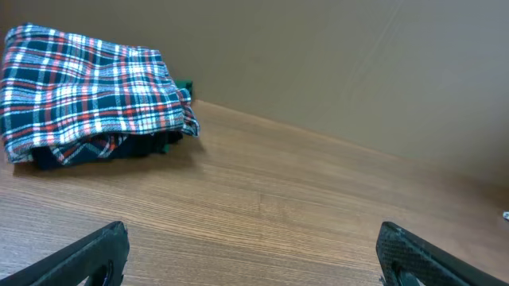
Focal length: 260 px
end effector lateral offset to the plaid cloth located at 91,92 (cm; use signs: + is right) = -21.0
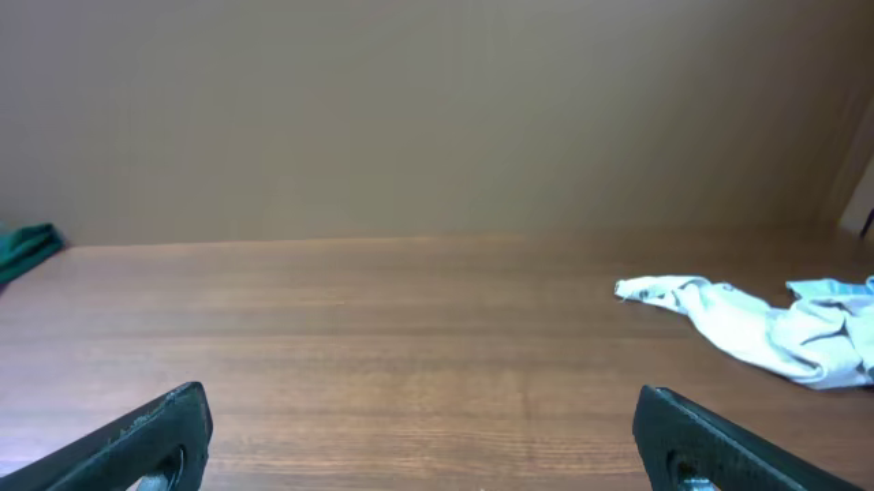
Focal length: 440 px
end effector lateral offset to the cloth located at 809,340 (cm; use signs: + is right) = +30.7
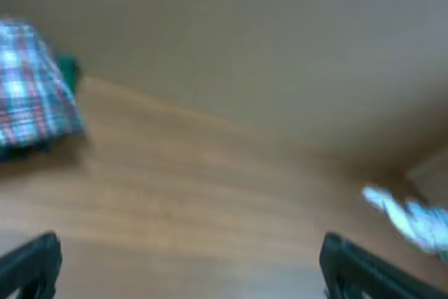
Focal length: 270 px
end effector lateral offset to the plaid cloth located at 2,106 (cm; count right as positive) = -23.4
